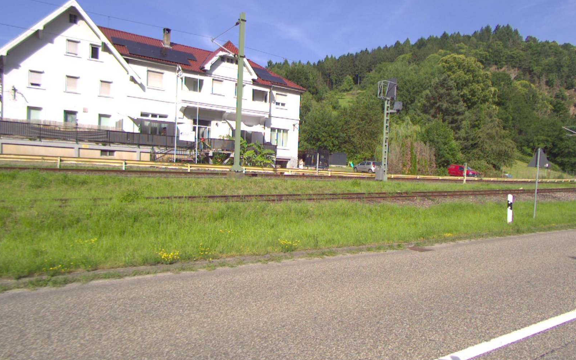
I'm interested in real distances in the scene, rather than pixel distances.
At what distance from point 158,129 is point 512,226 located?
28.3 m

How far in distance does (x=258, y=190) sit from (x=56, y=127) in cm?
1869

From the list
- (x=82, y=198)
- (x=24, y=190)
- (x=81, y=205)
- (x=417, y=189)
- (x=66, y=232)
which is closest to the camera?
(x=66, y=232)

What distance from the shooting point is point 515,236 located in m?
10.1

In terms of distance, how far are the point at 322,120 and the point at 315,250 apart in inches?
2018

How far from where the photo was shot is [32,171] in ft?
40.7

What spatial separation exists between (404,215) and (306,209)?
392 cm

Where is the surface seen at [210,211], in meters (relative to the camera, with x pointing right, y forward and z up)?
(-2.04, 9.27, -0.80)

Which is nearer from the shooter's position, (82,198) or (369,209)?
(82,198)

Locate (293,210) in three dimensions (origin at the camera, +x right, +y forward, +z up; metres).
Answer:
(0.18, 10.59, -0.87)

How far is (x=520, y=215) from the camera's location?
1290cm

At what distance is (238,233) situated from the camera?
307 inches

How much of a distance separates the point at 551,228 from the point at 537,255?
5453mm

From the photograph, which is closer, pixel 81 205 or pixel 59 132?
pixel 81 205

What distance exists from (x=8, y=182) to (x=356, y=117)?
177ft

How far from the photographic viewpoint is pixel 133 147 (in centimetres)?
2756

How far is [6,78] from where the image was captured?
25.6 meters

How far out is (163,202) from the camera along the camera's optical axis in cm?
911

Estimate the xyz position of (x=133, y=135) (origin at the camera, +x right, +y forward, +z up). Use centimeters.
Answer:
(-1202, 2745, 336)

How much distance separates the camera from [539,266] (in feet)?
21.5

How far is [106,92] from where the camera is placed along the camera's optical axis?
2909 centimetres

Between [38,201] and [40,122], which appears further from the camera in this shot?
[40,122]

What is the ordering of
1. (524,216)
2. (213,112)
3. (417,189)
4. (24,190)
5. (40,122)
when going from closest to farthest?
(24,190) → (524,216) → (417,189) → (40,122) → (213,112)
